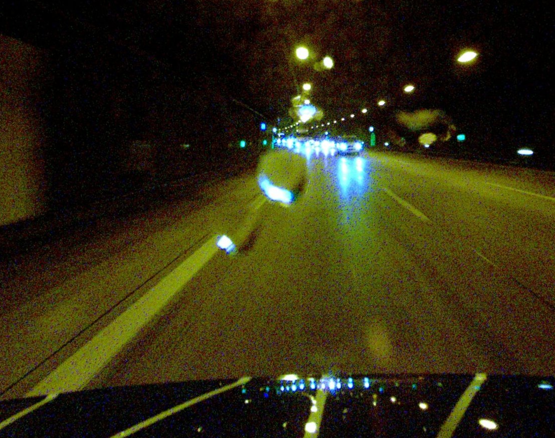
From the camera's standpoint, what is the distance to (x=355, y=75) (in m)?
23.5

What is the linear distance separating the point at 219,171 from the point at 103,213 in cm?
1351

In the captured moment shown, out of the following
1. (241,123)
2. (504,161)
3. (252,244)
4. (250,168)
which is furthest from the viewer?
(241,123)

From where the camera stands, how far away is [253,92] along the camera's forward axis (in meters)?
32.7

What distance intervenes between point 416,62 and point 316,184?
7.56 meters

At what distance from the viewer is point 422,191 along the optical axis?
13154mm

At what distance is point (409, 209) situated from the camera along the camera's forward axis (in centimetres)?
1029

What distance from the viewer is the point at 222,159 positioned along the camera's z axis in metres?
25.7

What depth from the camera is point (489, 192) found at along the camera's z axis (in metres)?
12.2

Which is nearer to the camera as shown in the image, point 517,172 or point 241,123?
point 517,172

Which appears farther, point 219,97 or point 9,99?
point 219,97

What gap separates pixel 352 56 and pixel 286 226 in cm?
1132

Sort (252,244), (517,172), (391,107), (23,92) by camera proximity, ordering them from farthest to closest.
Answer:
(391,107) → (517,172) → (23,92) → (252,244)

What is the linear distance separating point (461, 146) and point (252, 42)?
2242 cm

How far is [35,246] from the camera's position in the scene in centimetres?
808

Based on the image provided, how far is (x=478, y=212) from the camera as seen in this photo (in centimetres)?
927

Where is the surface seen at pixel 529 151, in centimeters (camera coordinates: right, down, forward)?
(1296, -336, 2180)

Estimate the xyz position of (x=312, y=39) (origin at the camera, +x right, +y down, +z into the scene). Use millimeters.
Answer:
(1250, -6062, 14704)

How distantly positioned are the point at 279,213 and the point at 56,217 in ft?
15.1

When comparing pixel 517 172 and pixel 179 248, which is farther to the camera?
pixel 517 172

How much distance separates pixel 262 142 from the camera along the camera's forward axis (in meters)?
46.7

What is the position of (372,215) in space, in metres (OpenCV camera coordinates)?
(2.10, -0.08, 9.77)

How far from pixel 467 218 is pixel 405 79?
18.1 metres
